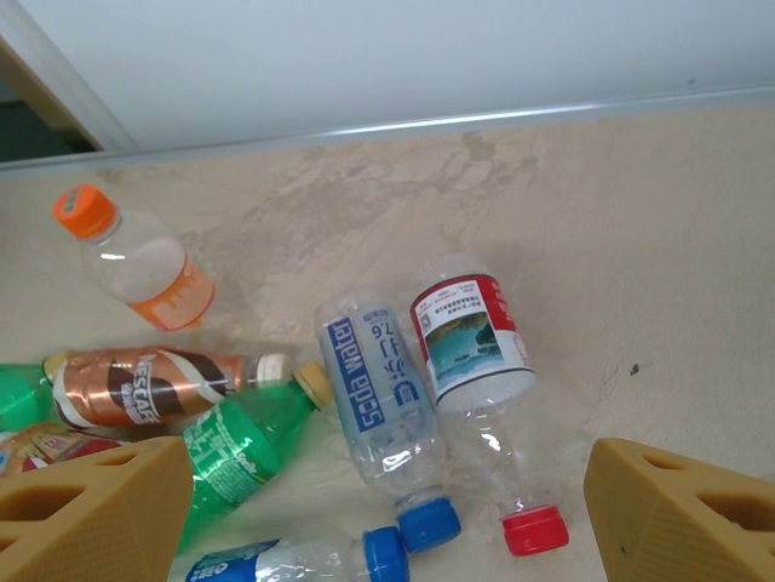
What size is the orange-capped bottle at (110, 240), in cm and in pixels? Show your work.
Physical span ≈ 11.9 cm
Edges: (56, 202), (207, 308)
Apparent span = sqrt((207 - 56)^2 + (308 - 202)^2) = 184 px
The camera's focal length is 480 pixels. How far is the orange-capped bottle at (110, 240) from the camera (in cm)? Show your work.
Depth = focal length * physical span / apparent span = 480 * 11.9 / 184 = 31.0 cm
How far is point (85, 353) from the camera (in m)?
0.353
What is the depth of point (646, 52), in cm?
47.2
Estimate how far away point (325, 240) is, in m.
0.440
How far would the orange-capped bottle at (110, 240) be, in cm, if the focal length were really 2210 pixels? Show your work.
Depth = focal length * physical span / apparent span = 2210 * 11.9 / 184 = 142.9 cm
